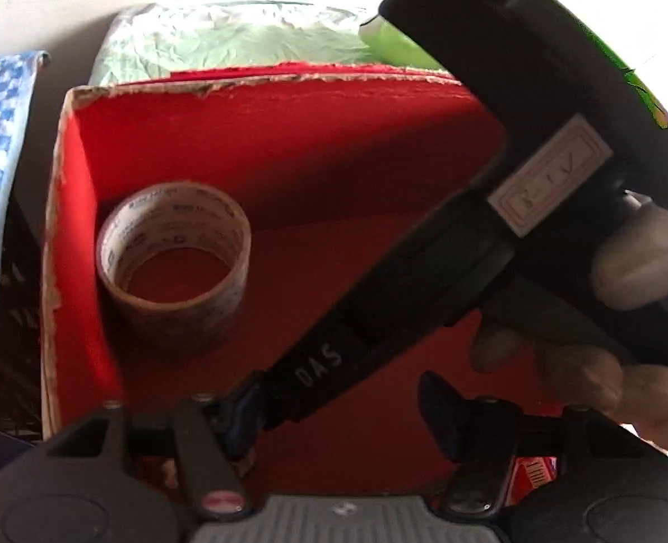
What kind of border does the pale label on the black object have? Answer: The label has a reddish decorative border around its edge.
Camera-to-spot at (235, 41) range? Use centimetres. Answer: 45.5 centimetres
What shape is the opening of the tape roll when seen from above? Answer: round
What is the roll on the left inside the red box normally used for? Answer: sticking or sealing things
